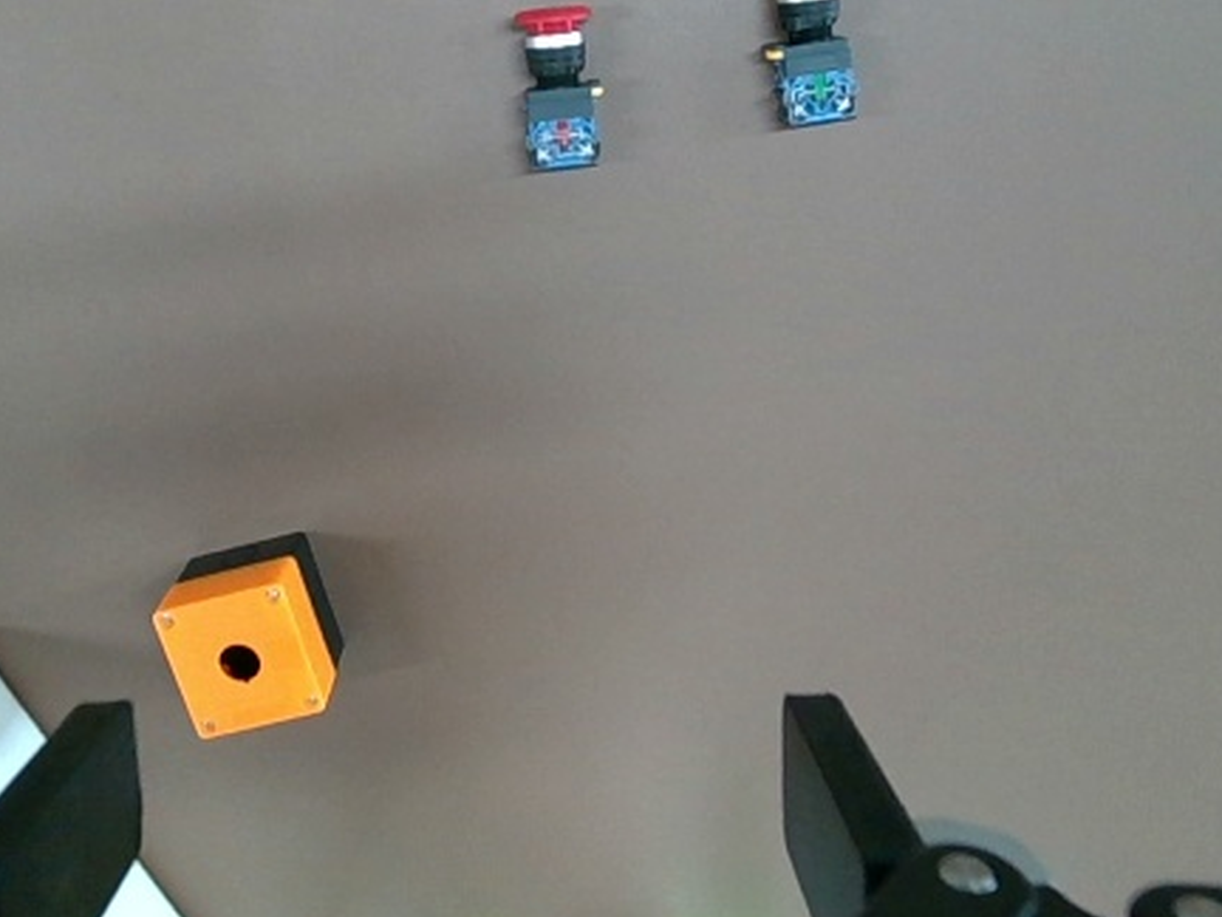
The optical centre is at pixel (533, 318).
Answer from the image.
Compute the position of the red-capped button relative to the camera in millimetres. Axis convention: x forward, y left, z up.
(523, -4, 143)
